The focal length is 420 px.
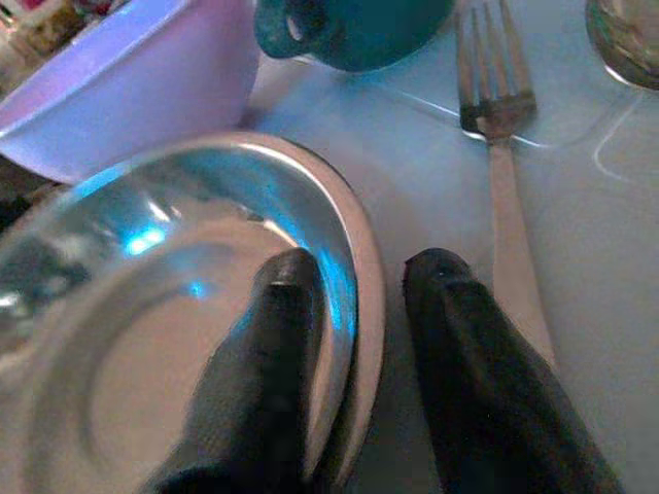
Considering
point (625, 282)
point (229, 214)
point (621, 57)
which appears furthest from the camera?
point (229, 214)

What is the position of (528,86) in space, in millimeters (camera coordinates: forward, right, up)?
(124, 60, 46)

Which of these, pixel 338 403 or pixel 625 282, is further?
pixel 625 282

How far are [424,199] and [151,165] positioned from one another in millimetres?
98

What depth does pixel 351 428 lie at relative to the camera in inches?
2.61

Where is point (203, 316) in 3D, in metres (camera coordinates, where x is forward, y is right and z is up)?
(0.133, -0.040, -0.024)

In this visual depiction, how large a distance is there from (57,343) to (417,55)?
0.172 meters

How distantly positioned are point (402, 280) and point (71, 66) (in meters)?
0.240

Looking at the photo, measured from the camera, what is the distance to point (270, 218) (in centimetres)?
13.8

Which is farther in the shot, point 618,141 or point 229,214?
point 229,214

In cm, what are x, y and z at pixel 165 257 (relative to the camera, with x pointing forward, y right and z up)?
(15.7, -6.1, -0.7)

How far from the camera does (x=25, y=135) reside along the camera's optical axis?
0.157 m

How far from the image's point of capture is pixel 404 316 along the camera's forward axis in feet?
0.316

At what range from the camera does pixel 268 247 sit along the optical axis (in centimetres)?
13.6

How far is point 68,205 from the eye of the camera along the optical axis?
15.3cm

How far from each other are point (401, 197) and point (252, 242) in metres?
0.052

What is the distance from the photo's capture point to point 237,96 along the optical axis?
0.191m

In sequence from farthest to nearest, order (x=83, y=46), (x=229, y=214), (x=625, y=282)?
(x=83, y=46), (x=229, y=214), (x=625, y=282)

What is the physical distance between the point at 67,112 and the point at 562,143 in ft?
0.541

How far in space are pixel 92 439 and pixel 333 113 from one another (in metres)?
0.137

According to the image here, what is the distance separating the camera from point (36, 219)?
0.149m

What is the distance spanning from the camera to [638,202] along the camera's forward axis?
0.097 meters

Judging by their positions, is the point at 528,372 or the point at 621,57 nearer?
the point at 528,372
